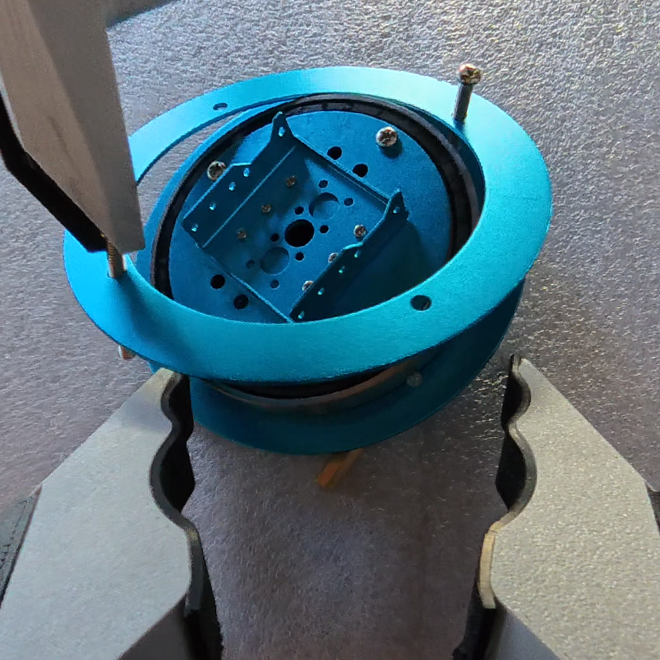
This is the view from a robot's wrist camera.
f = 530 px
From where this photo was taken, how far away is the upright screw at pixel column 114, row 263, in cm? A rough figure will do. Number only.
12
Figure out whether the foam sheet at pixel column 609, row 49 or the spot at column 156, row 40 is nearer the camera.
foam sheet at pixel column 609, row 49
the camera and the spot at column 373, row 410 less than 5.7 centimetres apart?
no
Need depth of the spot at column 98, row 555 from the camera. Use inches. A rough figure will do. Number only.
3
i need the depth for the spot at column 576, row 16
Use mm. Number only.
200
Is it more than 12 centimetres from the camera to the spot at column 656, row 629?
no
